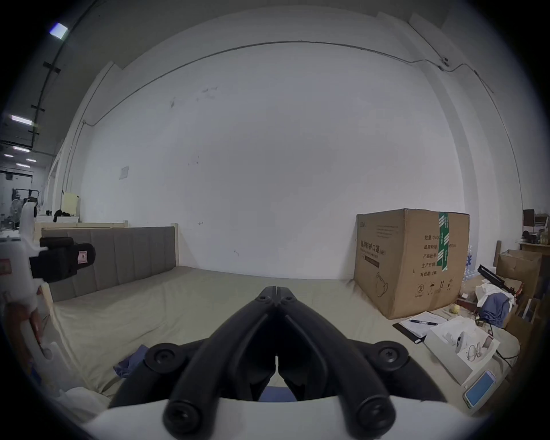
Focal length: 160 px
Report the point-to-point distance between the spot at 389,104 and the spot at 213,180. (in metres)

1.85 metres

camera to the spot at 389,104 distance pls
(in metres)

1.07 metres

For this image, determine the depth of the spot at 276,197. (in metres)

1.22 metres

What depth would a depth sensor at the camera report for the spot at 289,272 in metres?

1.20 metres

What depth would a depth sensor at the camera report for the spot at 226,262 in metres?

1.27 metres

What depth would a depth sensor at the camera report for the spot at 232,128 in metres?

1.29 metres

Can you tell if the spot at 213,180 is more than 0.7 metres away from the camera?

yes

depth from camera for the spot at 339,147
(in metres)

1.15 metres

